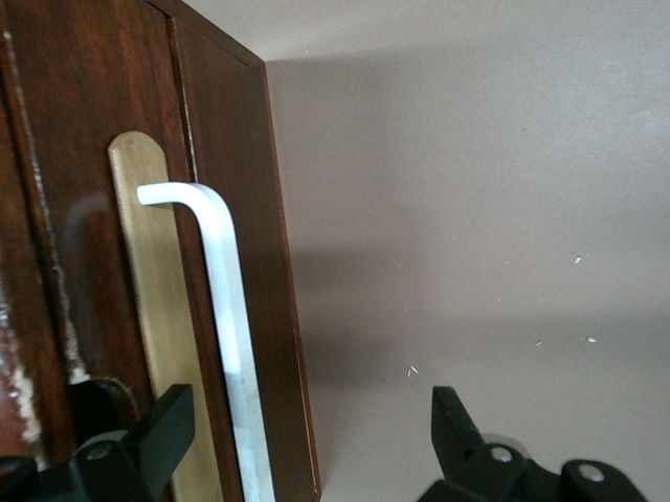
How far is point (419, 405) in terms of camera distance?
299mm

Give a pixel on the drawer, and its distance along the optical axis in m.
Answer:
(106, 263), 0.141 m

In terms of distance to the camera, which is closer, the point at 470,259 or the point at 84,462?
the point at 84,462

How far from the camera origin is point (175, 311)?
0.171 meters

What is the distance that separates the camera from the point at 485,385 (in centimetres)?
28.5

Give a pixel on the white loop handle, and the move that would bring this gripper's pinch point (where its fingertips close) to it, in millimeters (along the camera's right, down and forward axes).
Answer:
(225,335), offset (-33, -31, -7)

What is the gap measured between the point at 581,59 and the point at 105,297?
280 mm

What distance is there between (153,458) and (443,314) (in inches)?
8.29

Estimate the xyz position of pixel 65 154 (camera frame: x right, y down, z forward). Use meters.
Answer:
(-0.087, -0.032, 0.129)

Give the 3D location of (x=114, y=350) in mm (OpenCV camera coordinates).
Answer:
(-78, 33, 140)

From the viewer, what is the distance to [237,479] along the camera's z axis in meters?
0.199

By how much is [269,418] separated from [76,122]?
0.192 metres

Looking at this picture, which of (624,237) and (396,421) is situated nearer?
(624,237)

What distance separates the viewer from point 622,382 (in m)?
0.263

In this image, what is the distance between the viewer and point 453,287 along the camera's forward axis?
280 mm

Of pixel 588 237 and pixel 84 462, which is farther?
pixel 588 237

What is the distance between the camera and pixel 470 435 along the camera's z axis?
117mm

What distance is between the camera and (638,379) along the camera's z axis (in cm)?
26.0

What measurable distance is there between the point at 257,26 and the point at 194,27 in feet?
0.299
